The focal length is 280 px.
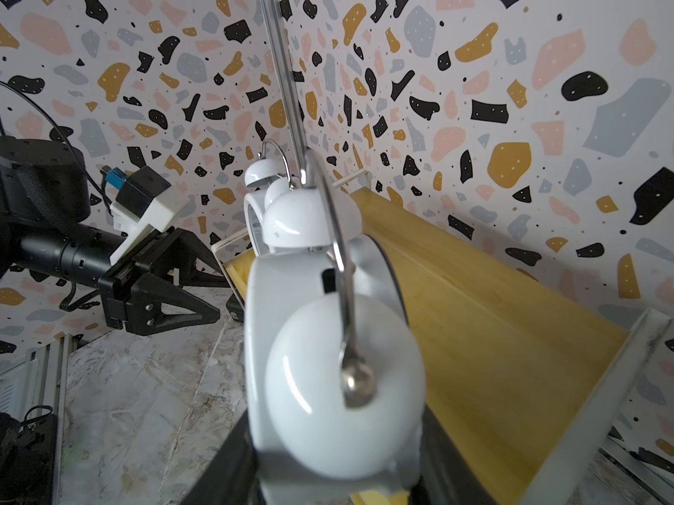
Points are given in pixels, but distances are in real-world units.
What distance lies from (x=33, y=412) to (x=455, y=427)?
82.6cm

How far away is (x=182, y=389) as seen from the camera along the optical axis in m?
0.572

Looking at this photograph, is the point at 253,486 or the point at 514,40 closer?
the point at 253,486

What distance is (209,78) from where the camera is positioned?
65.4 centimetres

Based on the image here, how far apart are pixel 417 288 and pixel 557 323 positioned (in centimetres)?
10.0

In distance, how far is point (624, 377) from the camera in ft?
0.491

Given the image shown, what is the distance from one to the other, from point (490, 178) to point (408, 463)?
0.437 m

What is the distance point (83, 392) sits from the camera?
59.7cm

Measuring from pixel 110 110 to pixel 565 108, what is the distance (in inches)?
30.81

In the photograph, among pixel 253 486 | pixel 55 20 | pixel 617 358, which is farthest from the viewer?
pixel 55 20

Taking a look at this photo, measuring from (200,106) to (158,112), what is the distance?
8.9 centimetres

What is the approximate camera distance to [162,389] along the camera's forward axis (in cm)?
57.8

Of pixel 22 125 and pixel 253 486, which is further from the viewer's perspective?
pixel 22 125

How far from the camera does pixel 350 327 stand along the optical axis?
67 mm

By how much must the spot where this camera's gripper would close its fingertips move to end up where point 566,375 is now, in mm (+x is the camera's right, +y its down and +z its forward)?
(143, 22, 81)

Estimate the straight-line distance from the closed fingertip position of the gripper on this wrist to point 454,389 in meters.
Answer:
0.117

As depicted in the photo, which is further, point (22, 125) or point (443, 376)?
point (22, 125)

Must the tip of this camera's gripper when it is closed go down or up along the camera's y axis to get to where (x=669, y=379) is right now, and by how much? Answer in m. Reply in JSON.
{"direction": "down", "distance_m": 0.094}

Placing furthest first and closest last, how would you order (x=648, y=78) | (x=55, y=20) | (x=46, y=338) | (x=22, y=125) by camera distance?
(x=46, y=338), (x=22, y=125), (x=55, y=20), (x=648, y=78)

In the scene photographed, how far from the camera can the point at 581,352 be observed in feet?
0.609

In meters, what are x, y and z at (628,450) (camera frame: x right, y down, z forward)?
(0.435, 0.276, 0.419)

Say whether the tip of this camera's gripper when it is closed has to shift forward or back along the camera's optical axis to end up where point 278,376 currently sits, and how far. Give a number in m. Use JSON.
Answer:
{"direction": "back", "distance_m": 0.030}

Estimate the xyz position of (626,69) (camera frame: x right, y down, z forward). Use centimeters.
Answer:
(26.9, -15.9, 25.9)

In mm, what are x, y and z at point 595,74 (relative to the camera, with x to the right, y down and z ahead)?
(258, -165, 279)

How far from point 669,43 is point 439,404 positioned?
1.100ft

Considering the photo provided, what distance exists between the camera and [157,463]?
482mm

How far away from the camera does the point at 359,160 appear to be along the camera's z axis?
661mm
